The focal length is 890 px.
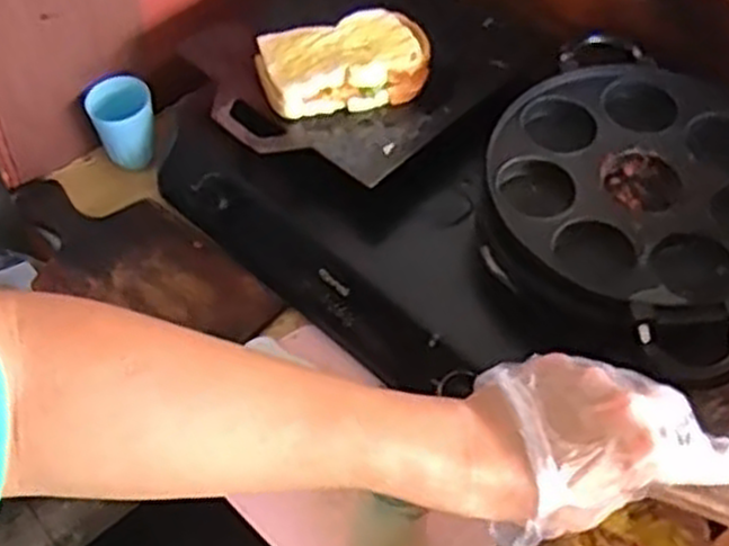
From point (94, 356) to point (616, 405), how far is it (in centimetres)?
26.3

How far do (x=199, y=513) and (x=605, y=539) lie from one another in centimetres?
94.6

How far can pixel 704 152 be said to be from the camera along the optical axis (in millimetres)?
878

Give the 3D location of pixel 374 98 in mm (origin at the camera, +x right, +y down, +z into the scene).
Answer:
(8, -180, 927)

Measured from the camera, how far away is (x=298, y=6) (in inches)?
43.81

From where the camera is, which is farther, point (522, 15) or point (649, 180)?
point (522, 15)

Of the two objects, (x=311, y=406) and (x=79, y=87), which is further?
(x=79, y=87)

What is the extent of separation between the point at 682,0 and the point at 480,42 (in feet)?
0.65

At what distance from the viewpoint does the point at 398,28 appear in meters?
0.95

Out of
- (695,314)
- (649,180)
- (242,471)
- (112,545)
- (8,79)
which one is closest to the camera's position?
(242,471)

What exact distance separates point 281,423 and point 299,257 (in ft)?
1.93

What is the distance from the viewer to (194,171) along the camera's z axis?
1.02m

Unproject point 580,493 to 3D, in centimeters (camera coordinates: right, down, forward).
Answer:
(10.7, 11.2, 46.1)

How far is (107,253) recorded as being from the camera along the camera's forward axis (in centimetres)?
97.2

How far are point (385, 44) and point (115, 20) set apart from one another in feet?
1.07

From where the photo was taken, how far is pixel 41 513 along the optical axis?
4.319 ft

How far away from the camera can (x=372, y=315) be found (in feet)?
2.97

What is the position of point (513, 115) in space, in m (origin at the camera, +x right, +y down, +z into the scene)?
(0.142, -0.154, 0.896)

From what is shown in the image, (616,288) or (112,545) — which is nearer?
(616,288)

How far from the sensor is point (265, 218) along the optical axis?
3.209 ft

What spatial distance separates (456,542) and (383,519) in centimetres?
12.7

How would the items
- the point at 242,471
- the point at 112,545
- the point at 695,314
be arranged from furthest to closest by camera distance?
the point at 112,545 > the point at 695,314 > the point at 242,471

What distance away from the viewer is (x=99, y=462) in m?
0.40
